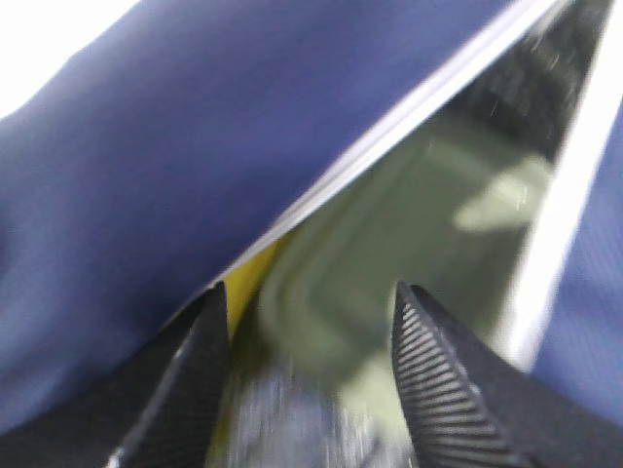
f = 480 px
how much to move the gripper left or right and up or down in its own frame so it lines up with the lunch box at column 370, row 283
0.034 metres to the right; 0.063 metres down.
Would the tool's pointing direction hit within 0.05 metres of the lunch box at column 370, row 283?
No.
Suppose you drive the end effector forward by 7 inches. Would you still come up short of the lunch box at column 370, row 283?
No.
